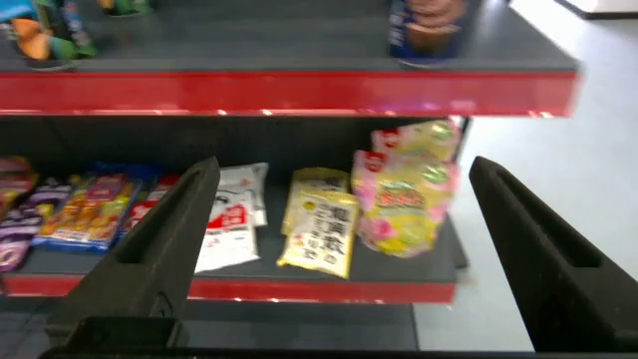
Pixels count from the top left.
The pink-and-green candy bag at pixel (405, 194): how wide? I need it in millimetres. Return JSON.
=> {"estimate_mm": 153}
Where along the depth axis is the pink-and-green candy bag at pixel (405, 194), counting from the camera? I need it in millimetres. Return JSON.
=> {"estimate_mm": 568}
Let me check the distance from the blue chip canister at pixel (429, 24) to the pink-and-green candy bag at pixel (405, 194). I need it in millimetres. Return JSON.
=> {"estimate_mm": 336}
